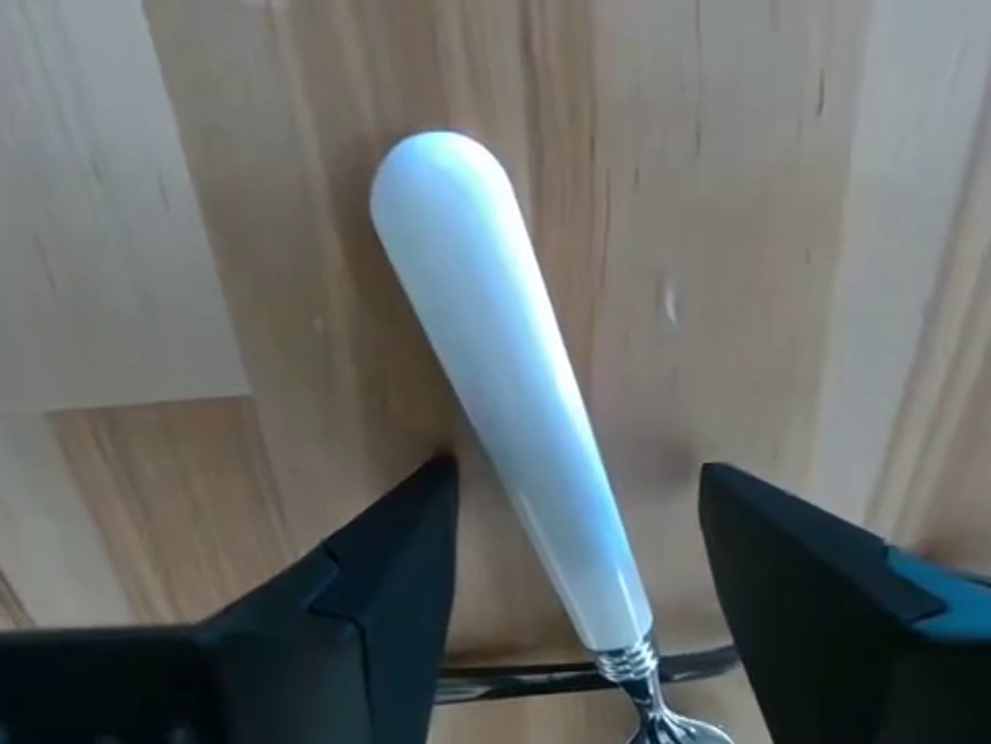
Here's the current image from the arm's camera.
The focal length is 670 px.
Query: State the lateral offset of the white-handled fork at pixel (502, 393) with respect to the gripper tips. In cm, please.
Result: Left: 1.4 cm.
